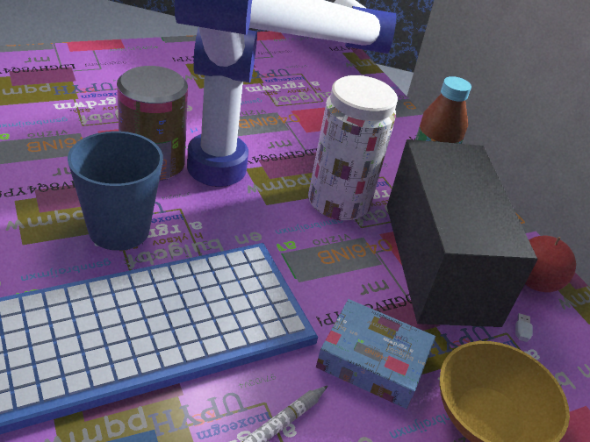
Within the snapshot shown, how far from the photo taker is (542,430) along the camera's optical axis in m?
0.557

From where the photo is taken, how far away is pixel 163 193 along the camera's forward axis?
744mm

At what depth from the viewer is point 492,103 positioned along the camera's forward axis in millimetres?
1096

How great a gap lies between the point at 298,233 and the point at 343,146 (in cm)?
11.0

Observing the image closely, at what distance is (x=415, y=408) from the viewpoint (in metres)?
0.575

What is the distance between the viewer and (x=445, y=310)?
0.637 metres

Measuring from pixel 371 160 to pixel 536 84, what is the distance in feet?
1.451

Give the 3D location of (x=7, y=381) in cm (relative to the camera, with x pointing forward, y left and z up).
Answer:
(52.1, 22.4, -12.5)

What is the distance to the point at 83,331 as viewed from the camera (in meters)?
0.567

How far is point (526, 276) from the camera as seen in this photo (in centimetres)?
61.3

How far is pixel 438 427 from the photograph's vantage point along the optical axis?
56.3cm

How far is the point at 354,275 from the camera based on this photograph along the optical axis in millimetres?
687

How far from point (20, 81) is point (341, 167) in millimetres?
461

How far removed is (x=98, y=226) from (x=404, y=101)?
517 mm

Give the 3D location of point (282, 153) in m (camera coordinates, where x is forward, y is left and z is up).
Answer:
(0.833, 0.016, 0.084)

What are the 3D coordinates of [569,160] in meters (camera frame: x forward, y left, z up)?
(0.966, -0.400, 0.088)

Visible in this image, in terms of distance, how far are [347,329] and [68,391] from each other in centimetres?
23.9

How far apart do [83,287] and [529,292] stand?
1.484 ft
